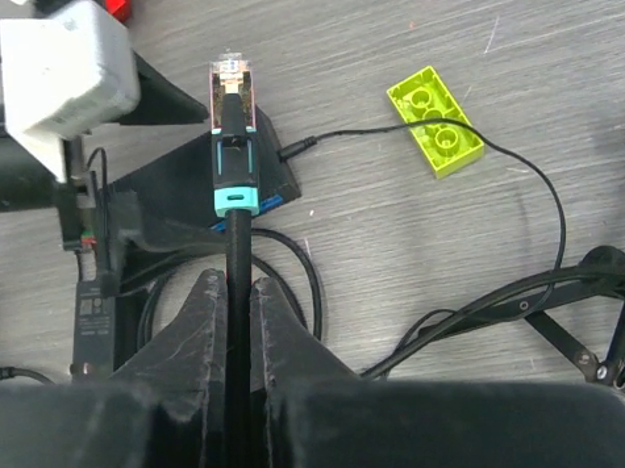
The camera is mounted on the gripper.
Operator: How far away from the viewer does the point at [66, 205] sit? [metres]
Robot: 0.267 m, roughly.
Operator: Depth check: is the point at [371, 45] in front of the point at [467, 303] from the camera's point of view?
Robot: No.
Operator: Hey, which is nearer the camera, the point at [240, 78] or the point at [309, 124]?
Robot: The point at [240, 78], by the look of it.
Operator: What distance separates the point at [496, 217] from the camera? [metres]
Robot: 0.356 m from the camera.
